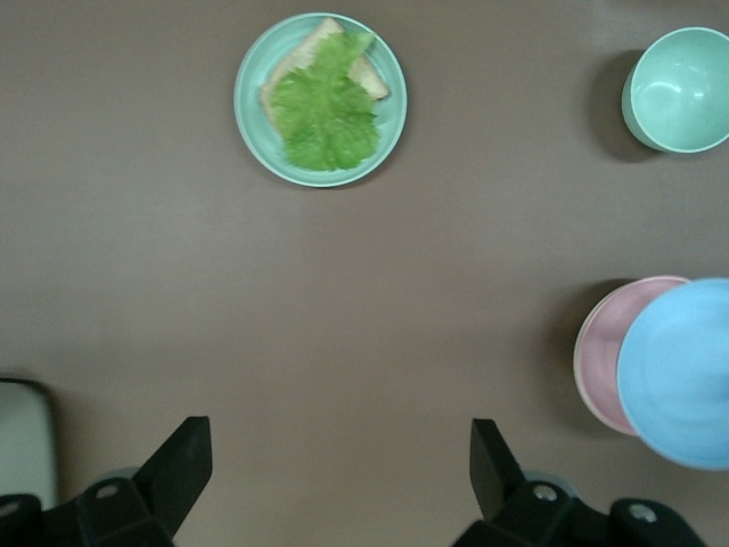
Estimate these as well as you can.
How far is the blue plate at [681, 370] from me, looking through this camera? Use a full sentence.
The camera depth at the blue plate at [681, 370] is 45.0 cm.
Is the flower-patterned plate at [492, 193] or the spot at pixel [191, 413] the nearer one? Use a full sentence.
This photo doesn't show any flower-patterned plate.
